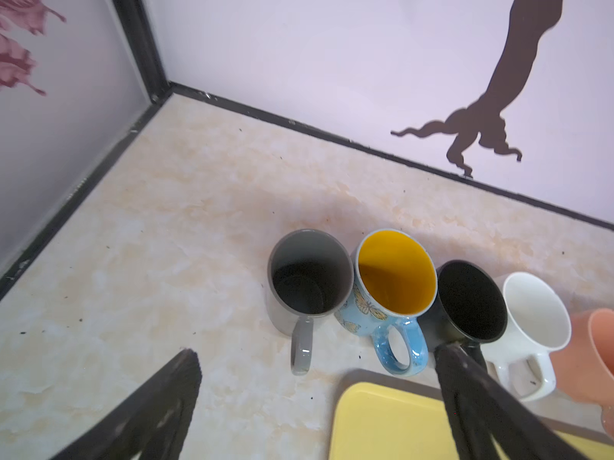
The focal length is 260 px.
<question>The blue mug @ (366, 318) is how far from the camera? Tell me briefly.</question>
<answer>From the viewpoint of this photo, the blue mug @ (366, 318) is 0.261 metres away.</answer>
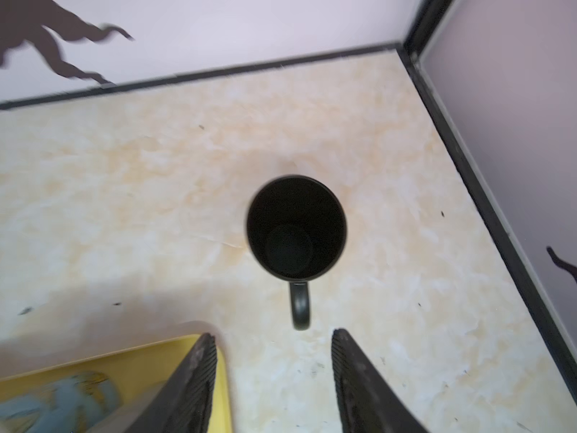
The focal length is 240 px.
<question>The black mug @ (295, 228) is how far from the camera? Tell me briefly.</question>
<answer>From the viewpoint of this photo, the black mug @ (295, 228) is 0.306 metres away.</answer>
